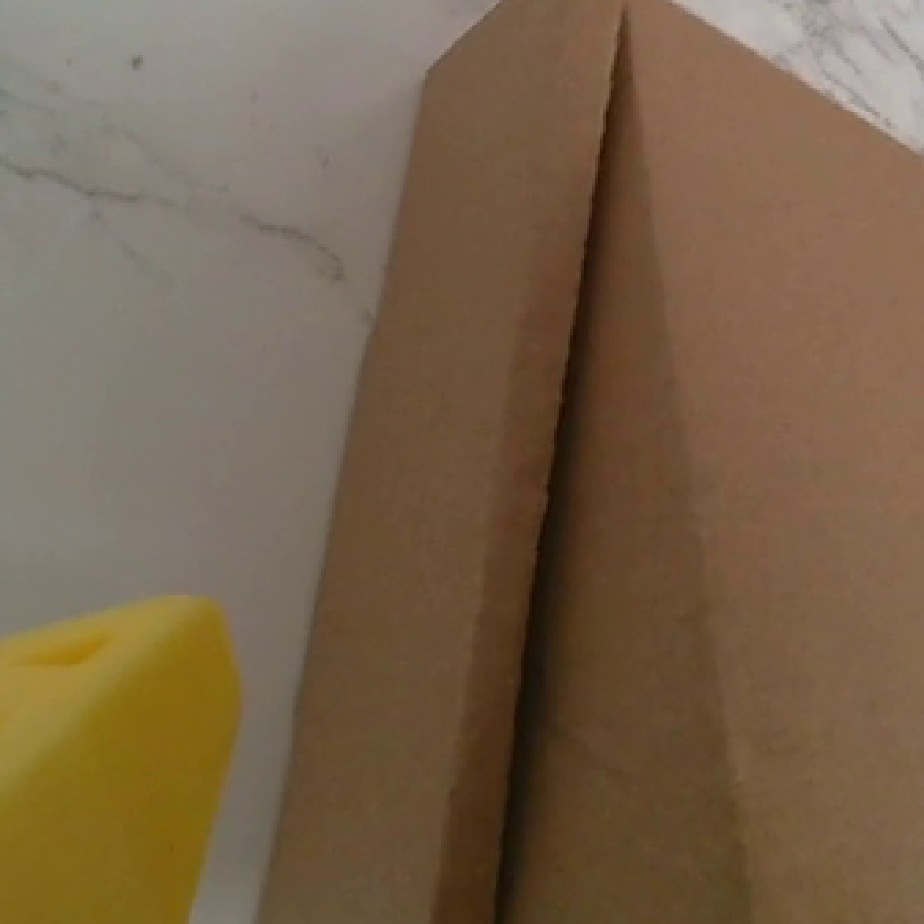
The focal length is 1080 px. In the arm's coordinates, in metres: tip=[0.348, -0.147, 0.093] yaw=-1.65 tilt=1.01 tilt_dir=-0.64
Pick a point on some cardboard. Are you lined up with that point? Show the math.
Cardboard: at (876, 429)
Where the gripper would land, going straight down: (409, 654)
Gap right in the picture ≈ 0.059 m
Gap up in the picture ≈ 0.032 m
Picture right, in the arm's axes = (cos(yaw), sin(yaw)) = (cos(-1.65), sin(-1.65)) = (-0.079, -0.997)
Picture up, in the arm's axes = (-sin(yaw), cos(yaw)) = (0.997, -0.079)
Move = gap right × picture right + gap up × picture up = 0.059 × (-0.079, -0.997) + 0.032 × (0.997, -0.079) = (0.027, -0.061) m
New position = tip + move = (0.348, -0.147) + (0.027, -0.061) = (0.375, -0.208) m
Length of the move = √(0.027² + (-0.061)²) = 0.067 m
Lined up (within 0.02 m)? 0.067 ≥ 0.02, so no
